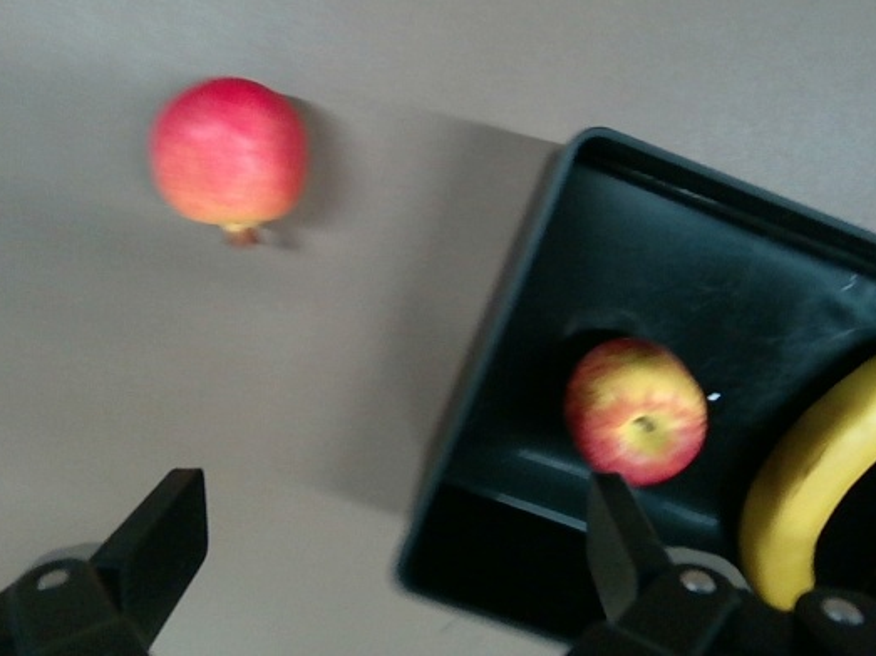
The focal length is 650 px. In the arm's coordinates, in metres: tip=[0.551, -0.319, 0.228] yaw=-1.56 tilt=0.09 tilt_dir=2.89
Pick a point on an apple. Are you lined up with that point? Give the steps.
Apple: at (635, 410)
Going straight down, the gripper lands at: (428, 301)
Gap right in the picture ≈ 0.104 m
Gap up in the picture ≈ -0.041 m
Picture right, in the arm's axes = (cos(yaw), sin(yaw)) = (cos(-1.56), sin(-1.56)) = (0.011, -1.000)
Picture up, in the arm's axes = (-sin(yaw), cos(yaw)) = (1.000, 0.011)
Move = gap right × picture right + gap up × picture up = 0.104 × (0.011, -1.000) + (-0.041) × (1.000, 0.011) = (-0.040, -0.104) m
Target = tip + move = (0.551, -0.319) + (-0.040, -0.104) = (0.511, -0.423) m
Length of the move = √((-0.040)² + (-0.104)²) = 0.111 m
Lined up (within 0.02 m)? 0.111 ≥ 0.02, so no
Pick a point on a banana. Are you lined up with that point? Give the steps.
Banana: at (838, 464)
Going straight down, the gripper lands at: (428, 301)
Gap right in the picture ≈ 0.220 m
Gap up in the picture ≈ -0.082 m
Picture right, in the arm's axes = (cos(yaw), sin(yaw)) = (cos(-1.56), sin(-1.56)) = (0.011, -1.000)
Picture up, in the arm's axes = (-sin(yaw), cos(yaw)) = (1.000, 0.011)
Move = gap right × picture right + gap up × picture up = 0.220 × (0.011, -1.000) + (-0.082) × (1.000, 0.011) = (-0.080, -0.221) m
Target = tip + move = (0.551, -0.319) + (-0.080, -0.221) = (0.471, -0.540) m
Length of the move = √((-0.080)² + (-0.221)²) = 0.235 m
Lined up (within 0.02 m)? 0.235 ≥ 0.02, so no
